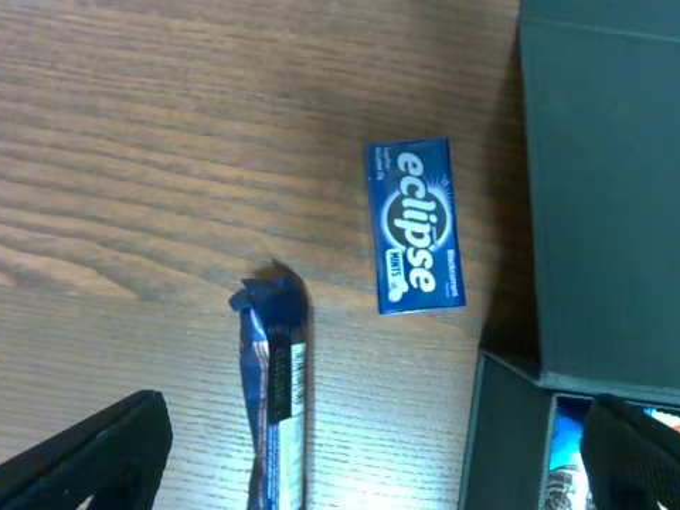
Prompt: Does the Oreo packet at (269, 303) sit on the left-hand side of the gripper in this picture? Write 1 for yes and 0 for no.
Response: 1

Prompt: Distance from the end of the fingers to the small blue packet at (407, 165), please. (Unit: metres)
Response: 0.133 metres

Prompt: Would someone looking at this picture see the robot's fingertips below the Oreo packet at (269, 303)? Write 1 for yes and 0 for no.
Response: 1

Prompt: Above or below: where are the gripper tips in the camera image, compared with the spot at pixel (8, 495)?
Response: above

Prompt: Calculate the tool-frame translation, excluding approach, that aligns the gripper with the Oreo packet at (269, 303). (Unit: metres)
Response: left: 0.044 metres and down: 0.035 metres

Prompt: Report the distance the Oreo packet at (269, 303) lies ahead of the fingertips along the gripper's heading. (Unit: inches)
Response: 3.9 inches

